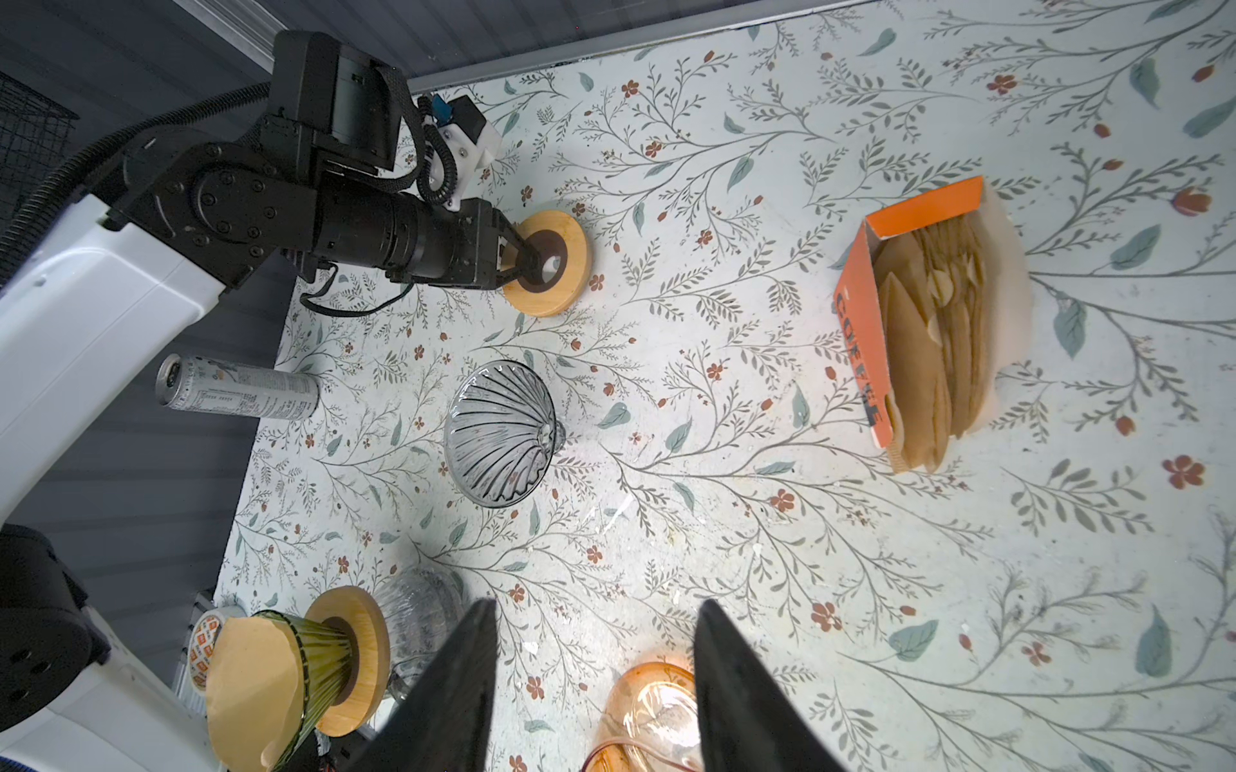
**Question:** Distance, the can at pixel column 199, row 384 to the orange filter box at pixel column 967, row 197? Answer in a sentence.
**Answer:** The straight-line distance between the can at pixel column 199, row 384 and the orange filter box at pixel column 967, row 197 is 662 mm.

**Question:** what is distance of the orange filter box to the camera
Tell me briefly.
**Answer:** The orange filter box sits 212 mm from the camera.

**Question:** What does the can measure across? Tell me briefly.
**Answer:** In reality, the can is 55 mm wide.

